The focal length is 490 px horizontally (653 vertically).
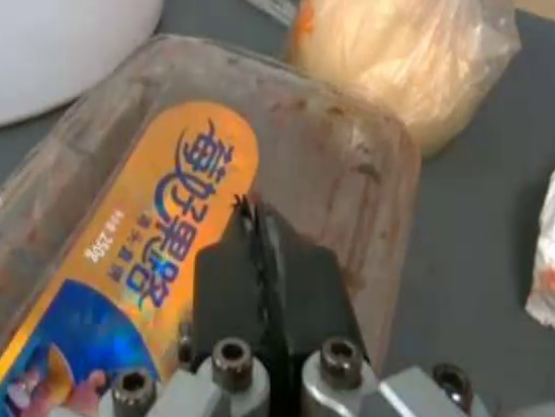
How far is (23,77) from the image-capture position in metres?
0.203

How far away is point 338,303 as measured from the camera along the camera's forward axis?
11.0cm

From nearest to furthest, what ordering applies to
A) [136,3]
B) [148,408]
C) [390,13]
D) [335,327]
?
[148,408]
[335,327]
[390,13]
[136,3]

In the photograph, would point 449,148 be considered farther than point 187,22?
No

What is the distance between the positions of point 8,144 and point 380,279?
0.525ft

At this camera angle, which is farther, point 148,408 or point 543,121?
point 543,121

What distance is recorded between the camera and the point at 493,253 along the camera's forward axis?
0.189m

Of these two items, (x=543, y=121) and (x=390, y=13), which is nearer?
(x=390, y=13)

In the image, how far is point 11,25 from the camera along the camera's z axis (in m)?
0.189

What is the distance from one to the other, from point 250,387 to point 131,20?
0.192 m

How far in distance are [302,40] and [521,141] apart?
10.3 centimetres

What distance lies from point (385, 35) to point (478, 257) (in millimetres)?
69

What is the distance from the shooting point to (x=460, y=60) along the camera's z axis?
195mm

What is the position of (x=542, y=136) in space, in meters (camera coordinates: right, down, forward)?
(0.116, -0.024, 0.236)

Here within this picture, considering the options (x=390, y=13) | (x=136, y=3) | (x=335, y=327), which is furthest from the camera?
(x=136, y=3)

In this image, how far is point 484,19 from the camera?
19.8cm

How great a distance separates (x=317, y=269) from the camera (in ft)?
0.384

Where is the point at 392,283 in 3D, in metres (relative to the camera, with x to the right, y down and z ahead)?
(0.038, 0.019, 0.173)

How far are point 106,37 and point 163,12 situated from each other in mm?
62

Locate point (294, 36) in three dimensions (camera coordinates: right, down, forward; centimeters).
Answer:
(0.7, -5.6, 21.8)

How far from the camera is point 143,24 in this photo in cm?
25.4

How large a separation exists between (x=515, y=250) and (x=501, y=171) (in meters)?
0.036

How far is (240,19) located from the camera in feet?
0.938
